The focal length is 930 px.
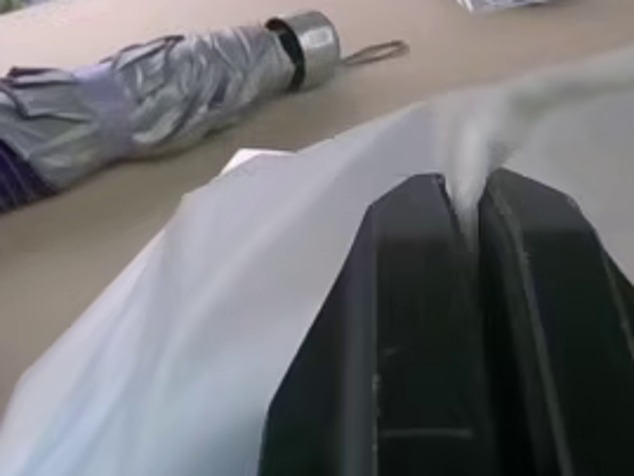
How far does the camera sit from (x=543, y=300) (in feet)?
0.229

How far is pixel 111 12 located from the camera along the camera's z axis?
19.63 inches

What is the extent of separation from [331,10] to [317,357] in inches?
17.56

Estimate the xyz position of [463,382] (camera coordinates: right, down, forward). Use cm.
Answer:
(1.0, 1.0, 6.6)

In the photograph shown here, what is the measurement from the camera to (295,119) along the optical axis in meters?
0.398

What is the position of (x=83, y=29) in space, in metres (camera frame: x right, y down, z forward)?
(-0.120, -0.107, 0.478)

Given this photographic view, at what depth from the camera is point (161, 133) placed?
37.0 cm

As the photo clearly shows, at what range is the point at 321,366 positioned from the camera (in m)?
0.070

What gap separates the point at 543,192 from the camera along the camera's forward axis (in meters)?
0.084

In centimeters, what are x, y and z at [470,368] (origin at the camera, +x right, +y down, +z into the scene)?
(1.1, 0.9, 6.7)

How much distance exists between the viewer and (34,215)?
1.144ft

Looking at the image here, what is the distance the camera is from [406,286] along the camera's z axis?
0.073 m

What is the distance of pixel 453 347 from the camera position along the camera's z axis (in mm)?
68
